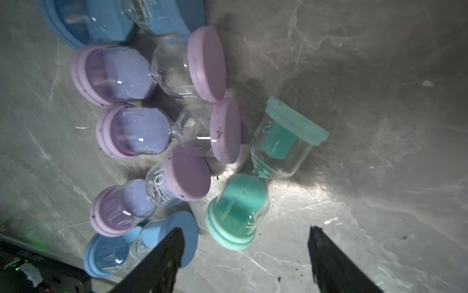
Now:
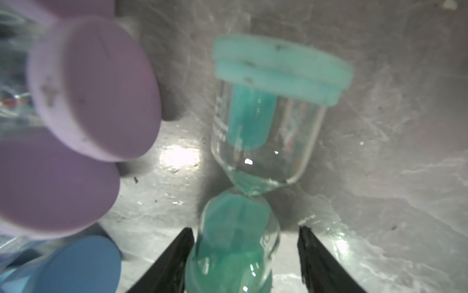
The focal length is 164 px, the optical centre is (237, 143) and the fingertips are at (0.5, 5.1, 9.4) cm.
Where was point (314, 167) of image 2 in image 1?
[336, 181]
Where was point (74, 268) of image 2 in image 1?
[179, 228]
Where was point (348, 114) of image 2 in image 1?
[361, 147]
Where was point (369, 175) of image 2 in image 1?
[379, 191]
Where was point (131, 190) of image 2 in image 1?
[214, 184]
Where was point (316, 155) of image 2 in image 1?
[337, 172]
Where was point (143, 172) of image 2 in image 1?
[222, 173]
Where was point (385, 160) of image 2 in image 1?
[392, 181]
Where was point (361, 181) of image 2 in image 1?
[373, 195]
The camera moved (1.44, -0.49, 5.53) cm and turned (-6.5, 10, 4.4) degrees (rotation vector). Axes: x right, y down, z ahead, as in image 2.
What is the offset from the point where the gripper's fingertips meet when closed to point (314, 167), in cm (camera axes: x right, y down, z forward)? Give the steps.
Same point in image 1: (336, 181)
Lens distortion: small
With the camera's turn undone = (336, 181) rotated by (6.5, -10, -4.4) degrees = (301, 154)
Parallax in x = 301 − 314 = -13 px
Pixels from centre = 301 − 237 = 64 px
Depth = (focal length × move right − pixels from centre × move ahead) ÷ parallax = (164 × 1.44 − 64 × 5.53) ÷ (-13) = (236.16 − 353.92) ÷ (-13) = -117.76 ÷ (-13) = 9.1 cm
Right of the camera = (x − centre x) × depth ÷ focal length = (314 − 237) × 9.1 ÷ 164 = 4.3 cm
Down from the camera = (y − centre y) × depth ÷ focal length = (167 − 143) × 9.1 ÷ 164 = 1.3 cm
Offset = (right, down, depth) − fingertips = (4.3, 1.3, 9.1) − (0.5, 5.1, 9.4) = (3.8, -3.8, -0.3) cm
Would closing now pinch that exact spot? no
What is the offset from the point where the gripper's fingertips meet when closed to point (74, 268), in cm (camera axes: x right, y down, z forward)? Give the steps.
Same point in image 1: (179, 228)
Lens distortion: small
With the camera's turn undone = (179, 228) rotated by (6.5, -10, -4.4) degrees = (155, 216)
Parallax in x = 155 − 74 = 81 px
Pixels from centre = 155 − 237 = -82 px
Depth = (focal length × move right − pixels from centre × move ahead) ÷ parallax = (164 × 1.44 − (-82) × 5.53) ÷ 81 = (236.16 − (-453.46)) ÷ 81 = 689.62 ÷ 81 = 8.5 cm
Right of the camera ≈ -8.5 cm
Down from the camera ≈ 6.1 cm
Offset = (right, down, depth) − fingertips = (-8.5, 6.1, 8.5) − (0.5, 5.1, 9.4) = (-9.0, 1.0, -0.9) cm
Would closing now pinch that exact spot? no
